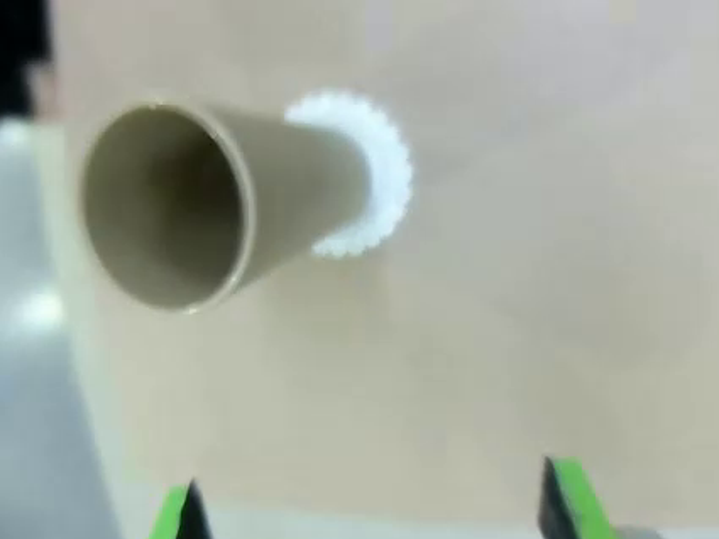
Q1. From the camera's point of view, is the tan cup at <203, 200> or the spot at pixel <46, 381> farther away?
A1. The spot at pixel <46, 381>.

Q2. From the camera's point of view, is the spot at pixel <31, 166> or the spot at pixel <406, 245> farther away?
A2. The spot at pixel <31, 166>.

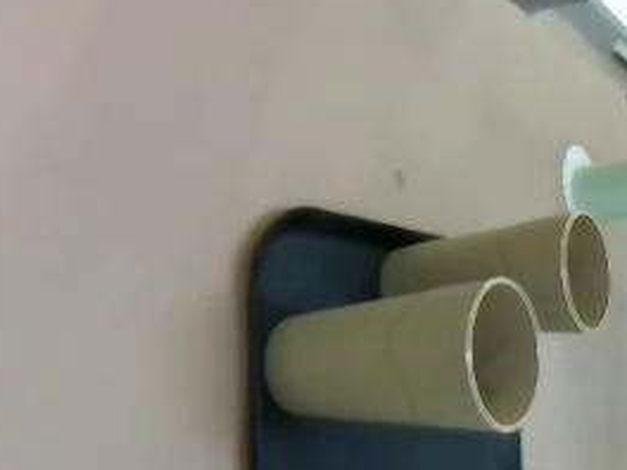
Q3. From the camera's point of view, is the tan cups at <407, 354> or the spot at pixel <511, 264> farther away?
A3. The spot at pixel <511, 264>.

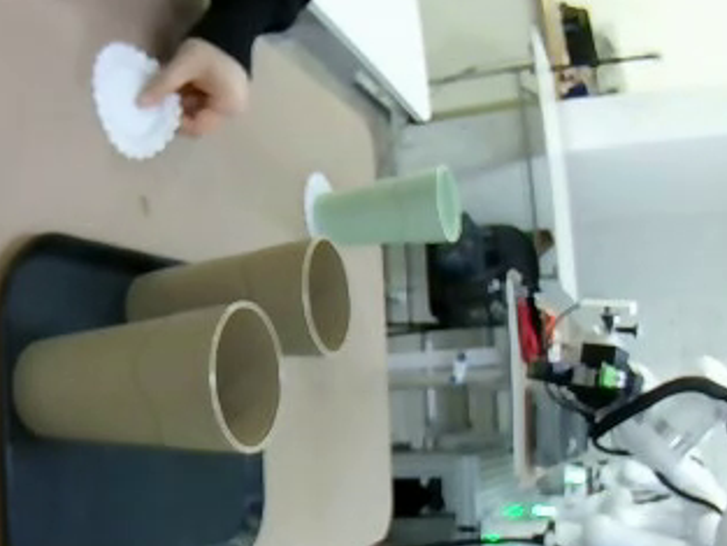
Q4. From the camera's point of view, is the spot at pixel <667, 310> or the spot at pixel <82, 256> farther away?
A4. The spot at pixel <667, 310>.

